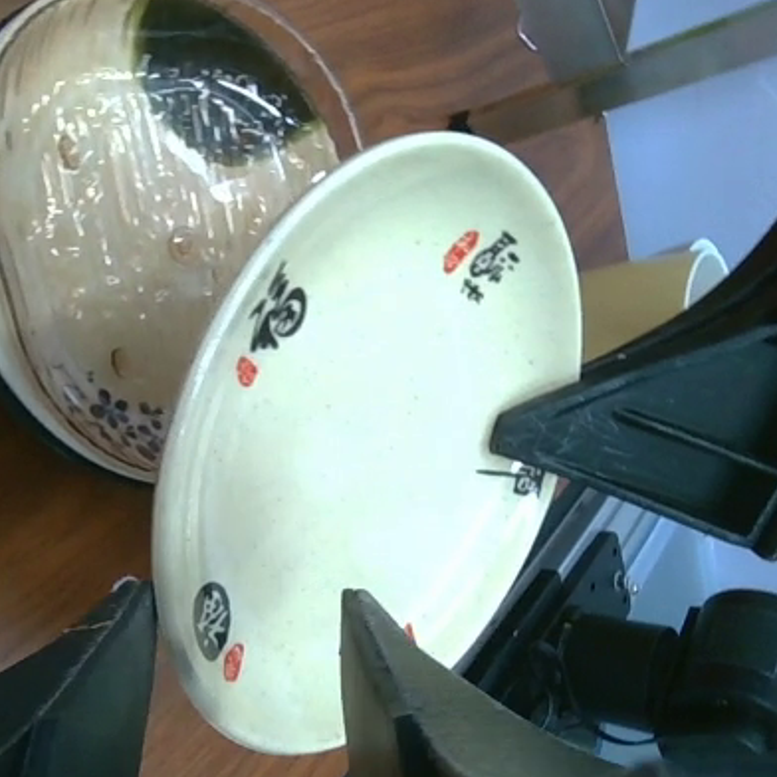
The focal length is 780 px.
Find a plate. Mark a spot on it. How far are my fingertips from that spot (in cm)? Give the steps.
Where the fingertips would meet: pixel (247, 604), depth ~ 14.8 cm
Plate: pixel (407, 306), depth ~ 19.5 cm
Forward = object depth - fingertip depth = 19.5 - 14.8 = 4.7 cm
Right of the fingertips ~ 3.8 cm
Down from the fingertips ~ -6.7 cm
Straight-line distance = sqrt(forward**2 + right**2 + down**2) = sqrt(4.7**2 + 3.8**2 + (-6.7)**2) = 9.0 cm
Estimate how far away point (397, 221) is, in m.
0.17
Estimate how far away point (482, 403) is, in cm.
22.4
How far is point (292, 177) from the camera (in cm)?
27.7
